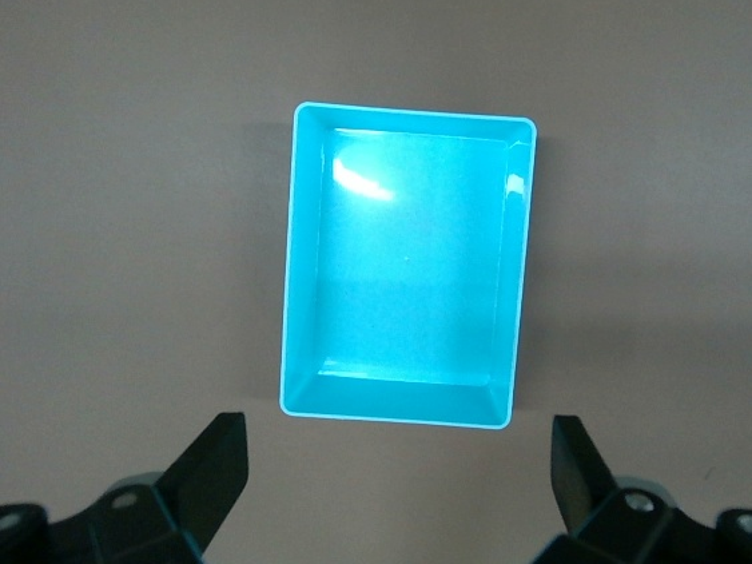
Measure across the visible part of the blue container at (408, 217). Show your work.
Physical size ≈ 32.6 cm
Opposite edges: (393, 420), (416, 111)
Apparent size = √((416 − 393)² + (420 − 111)²) = 310 px
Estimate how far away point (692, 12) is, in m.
0.605
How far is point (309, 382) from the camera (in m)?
0.610
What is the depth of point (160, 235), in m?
0.614
